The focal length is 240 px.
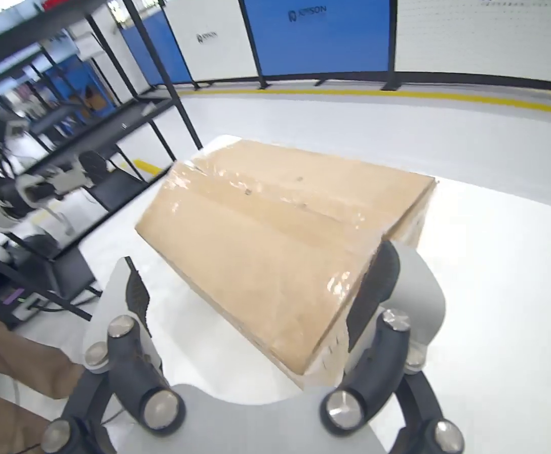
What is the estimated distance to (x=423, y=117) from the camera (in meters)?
1.75

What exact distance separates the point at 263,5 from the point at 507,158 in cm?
248.6

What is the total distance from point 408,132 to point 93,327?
6.497 feet

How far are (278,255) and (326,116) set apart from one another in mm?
2116

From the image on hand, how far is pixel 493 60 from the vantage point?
1596mm

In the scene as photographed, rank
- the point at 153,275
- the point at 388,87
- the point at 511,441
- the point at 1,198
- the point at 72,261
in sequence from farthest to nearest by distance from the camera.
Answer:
1. the point at 388,87
2. the point at 72,261
3. the point at 153,275
4. the point at 1,198
5. the point at 511,441

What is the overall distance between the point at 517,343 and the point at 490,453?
0.12 meters

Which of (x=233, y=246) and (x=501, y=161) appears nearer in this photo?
(x=233, y=246)

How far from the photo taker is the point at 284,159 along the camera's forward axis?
0.36 metres

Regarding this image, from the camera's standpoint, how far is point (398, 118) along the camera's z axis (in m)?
1.81

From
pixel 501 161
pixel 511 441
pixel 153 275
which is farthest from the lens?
pixel 501 161

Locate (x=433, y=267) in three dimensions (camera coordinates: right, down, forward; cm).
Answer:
(23.2, 6.4, 36.4)

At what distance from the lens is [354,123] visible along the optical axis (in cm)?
192.0

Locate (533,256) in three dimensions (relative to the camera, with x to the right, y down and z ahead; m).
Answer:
(0.363, 0.042, 0.334)

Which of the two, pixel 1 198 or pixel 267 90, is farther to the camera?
pixel 267 90

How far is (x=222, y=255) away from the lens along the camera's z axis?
0.27 m

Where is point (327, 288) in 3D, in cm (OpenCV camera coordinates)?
(4.2, 5.4, 20.2)

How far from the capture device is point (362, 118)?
1.93 metres

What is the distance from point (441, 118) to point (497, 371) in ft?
6.29

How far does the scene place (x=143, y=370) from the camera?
64 mm

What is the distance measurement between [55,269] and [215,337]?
83.8cm

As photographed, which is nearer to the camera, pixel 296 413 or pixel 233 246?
pixel 296 413

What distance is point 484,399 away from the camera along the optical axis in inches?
9.95
